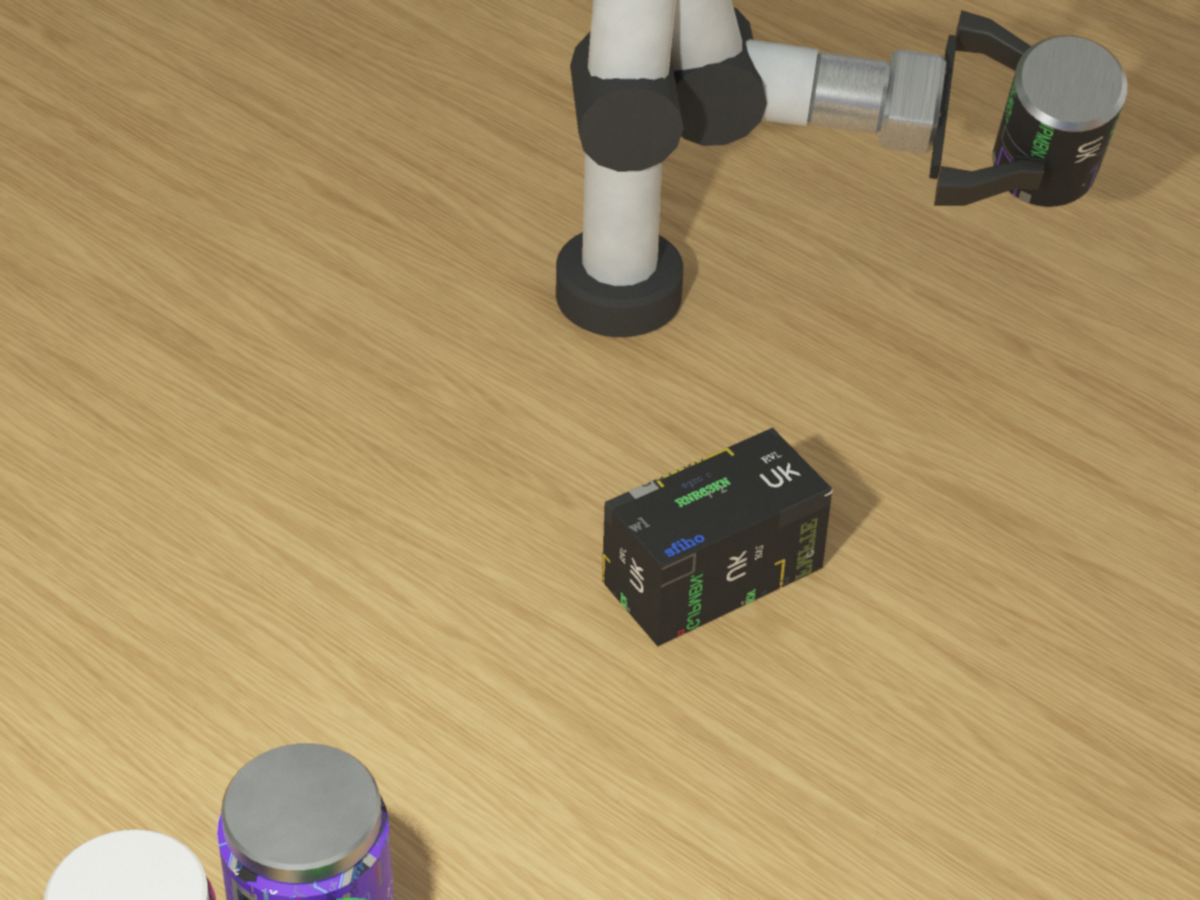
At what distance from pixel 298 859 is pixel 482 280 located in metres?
0.623

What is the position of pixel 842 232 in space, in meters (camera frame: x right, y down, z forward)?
(0.178, -0.159, 1.825)

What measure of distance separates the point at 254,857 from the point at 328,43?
2.947 feet

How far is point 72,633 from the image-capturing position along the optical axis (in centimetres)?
153.4

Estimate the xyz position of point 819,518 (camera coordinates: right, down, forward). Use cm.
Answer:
(13.6, 4.3, 154.7)

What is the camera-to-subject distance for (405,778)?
4.788ft

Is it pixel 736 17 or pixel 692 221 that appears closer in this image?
pixel 736 17

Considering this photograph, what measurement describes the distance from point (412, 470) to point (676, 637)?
22.3 centimetres

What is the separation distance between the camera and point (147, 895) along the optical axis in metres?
1.224

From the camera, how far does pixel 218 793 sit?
4.753 ft

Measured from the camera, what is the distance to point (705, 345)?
173.4 centimetres

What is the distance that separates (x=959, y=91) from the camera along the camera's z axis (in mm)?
1952

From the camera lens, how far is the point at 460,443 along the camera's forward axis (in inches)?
65.34

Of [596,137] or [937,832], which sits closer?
[937,832]

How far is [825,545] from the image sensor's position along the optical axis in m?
1.570

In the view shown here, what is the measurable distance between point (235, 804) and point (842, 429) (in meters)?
0.567

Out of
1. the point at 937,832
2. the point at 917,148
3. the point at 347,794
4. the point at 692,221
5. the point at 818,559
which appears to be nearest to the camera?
the point at 347,794

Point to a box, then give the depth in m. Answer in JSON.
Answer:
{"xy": [715, 535], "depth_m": 1.503}
